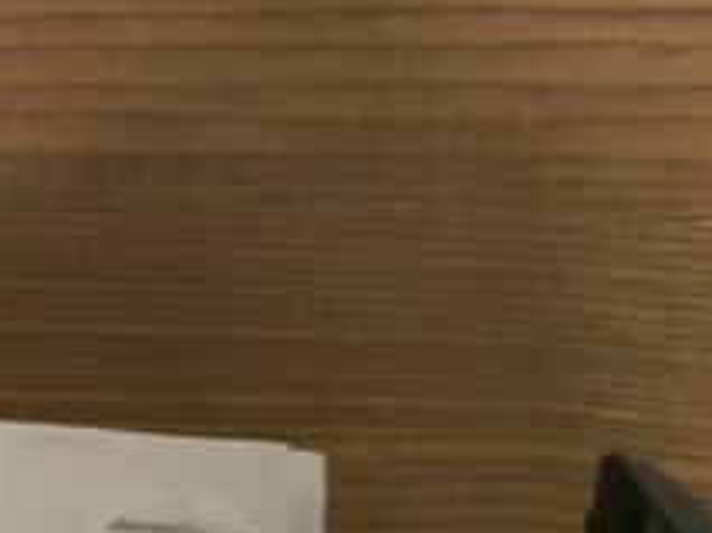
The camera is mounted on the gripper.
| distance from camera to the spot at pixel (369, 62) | 248 millimetres |
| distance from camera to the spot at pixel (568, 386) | 229 millimetres |
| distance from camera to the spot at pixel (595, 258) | 239 millimetres |
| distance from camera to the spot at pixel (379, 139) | 242 millimetres |
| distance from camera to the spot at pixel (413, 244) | 235 millimetres |
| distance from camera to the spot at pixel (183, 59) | 242 millimetres |
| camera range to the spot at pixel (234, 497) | 128 millimetres |
